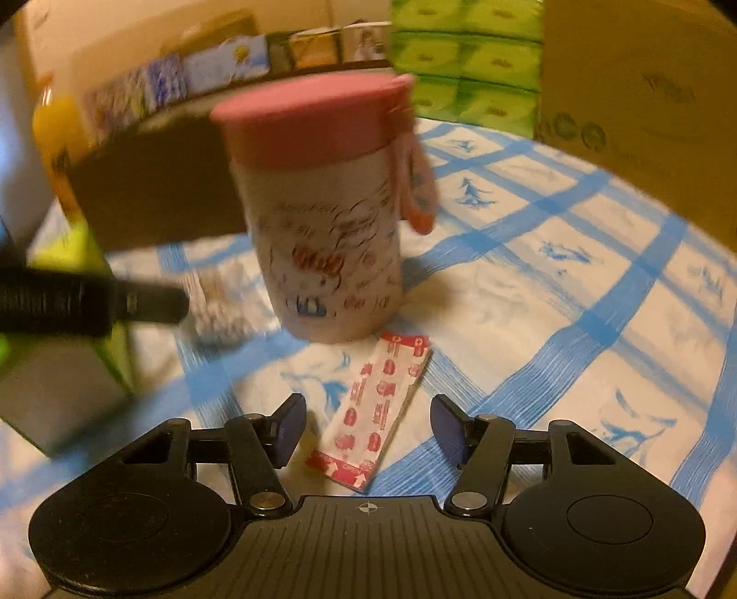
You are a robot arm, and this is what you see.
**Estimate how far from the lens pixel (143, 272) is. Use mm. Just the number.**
271

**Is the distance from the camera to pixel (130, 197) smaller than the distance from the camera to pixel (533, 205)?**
Yes.

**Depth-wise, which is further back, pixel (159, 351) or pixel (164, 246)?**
pixel (164, 246)

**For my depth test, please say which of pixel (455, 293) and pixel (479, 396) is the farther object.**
pixel (455, 293)

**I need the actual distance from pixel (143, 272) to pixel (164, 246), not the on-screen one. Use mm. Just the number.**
40

